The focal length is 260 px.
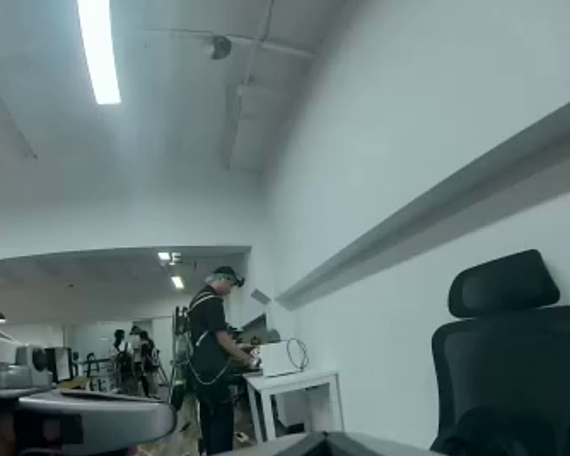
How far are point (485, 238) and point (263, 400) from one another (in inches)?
57.92

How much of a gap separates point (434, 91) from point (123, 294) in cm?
583.7

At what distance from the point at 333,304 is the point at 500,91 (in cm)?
147.0

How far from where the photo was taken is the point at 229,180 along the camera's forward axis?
311.9cm

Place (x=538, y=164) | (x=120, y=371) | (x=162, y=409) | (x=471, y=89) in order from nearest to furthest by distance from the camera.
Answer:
(x=162, y=409), (x=538, y=164), (x=471, y=89), (x=120, y=371)

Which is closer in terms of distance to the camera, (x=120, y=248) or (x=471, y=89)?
(x=471, y=89)

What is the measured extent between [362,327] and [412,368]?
1.386ft

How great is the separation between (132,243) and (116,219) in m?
0.325

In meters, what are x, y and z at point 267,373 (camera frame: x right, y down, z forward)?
(-0.153, 0.979, 1.593)

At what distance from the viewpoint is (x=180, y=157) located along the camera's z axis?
3.044 meters

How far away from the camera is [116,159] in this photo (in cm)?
282.1

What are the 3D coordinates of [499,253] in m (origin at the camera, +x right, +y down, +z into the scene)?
(0.672, 0.046, 0.651)

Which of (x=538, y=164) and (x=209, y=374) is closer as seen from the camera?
(x=538, y=164)

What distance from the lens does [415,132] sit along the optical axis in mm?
881

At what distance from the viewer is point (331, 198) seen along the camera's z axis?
146.6 cm

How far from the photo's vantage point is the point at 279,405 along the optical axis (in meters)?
2.222

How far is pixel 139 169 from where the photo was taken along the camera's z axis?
284.2 cm

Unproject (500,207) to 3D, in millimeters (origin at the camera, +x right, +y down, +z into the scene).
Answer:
(680, -106, 672)

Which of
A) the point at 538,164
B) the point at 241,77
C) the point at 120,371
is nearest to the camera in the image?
the point at 538,164

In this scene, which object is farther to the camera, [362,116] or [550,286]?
[362,116]

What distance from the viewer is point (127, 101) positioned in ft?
7.319

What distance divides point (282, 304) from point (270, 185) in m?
1.242

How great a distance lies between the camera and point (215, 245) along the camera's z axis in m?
2.678
